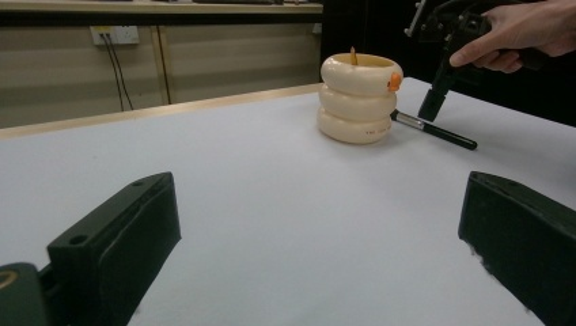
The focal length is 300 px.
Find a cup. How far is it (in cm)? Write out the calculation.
Position in the image: (359, 98)
Edges: (321, 89), (394, 106)
Size in the image = √((394 - 321)² + (106 - 89)²) = 75 px
Real size ≈ 9.4 cm
Depth = focal length · real size / size in the image = 300 · 9.4 / 75 = 37.6 cm
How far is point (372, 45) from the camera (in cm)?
141.5
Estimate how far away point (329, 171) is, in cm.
32.8
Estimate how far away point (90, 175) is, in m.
0.296
